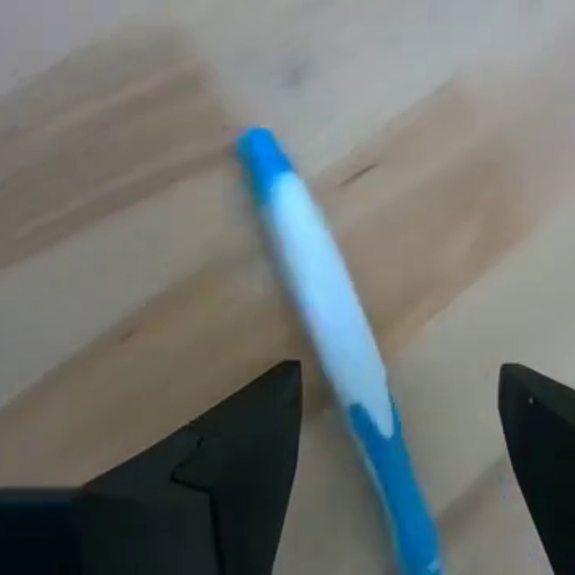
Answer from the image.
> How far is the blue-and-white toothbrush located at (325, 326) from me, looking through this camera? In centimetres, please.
11.2 cm
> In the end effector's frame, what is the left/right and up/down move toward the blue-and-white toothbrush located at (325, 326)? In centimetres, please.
left by 1.6 cm / up by 1.0 cm
